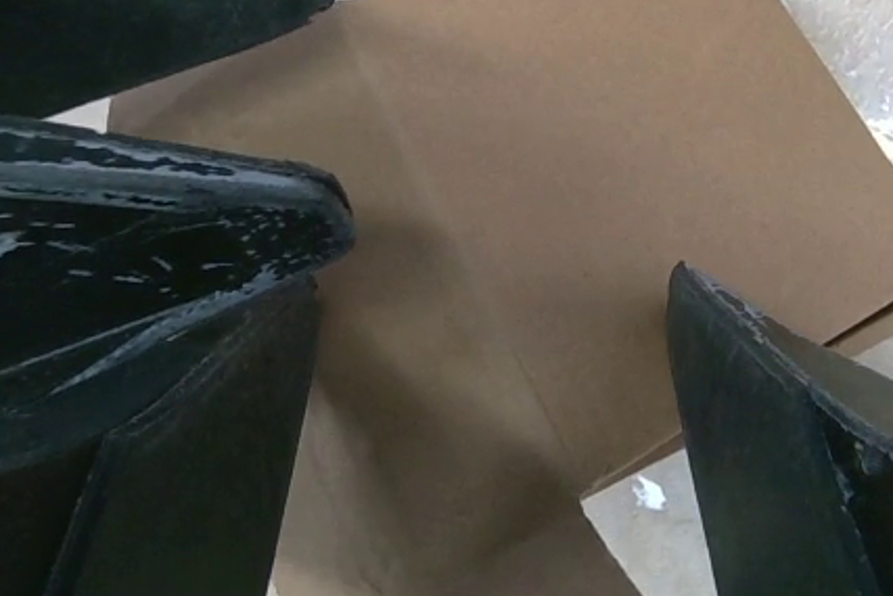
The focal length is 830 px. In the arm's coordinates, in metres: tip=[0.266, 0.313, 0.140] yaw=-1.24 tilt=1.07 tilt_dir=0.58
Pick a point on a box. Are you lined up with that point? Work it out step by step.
Box: at (548, 126)
Spot straight below the gripper: (485, 285)
Error right in the picture ≈ 0.008 m
Error up in the picture ≈ 0.031 m
Picture right, in the arm's axes = (cos(yaw), sin(yaw)) = (cos(-1.24), sin(-1.24)) = (0.325, -0.946)
Picture up, in the arm's axes = (-sin(yaw), cos(yaw)) = (0.946, 0.325)
Move = error right * picture right + error up * picture up = 0.008 * (0.325, -0.946) + 0.031 * (0.946, 0.325) = (0.032, 0.003) m
New position = tip + move = (0.266, 0.313) + (0.032, 0.003) = (0.298, 0.316) m
Length of the move = sqrt(0.032^2 + 0.003^2) = 0.032 m
Lined up (within 0.02 m)? 0.032 >= 0.02, so no
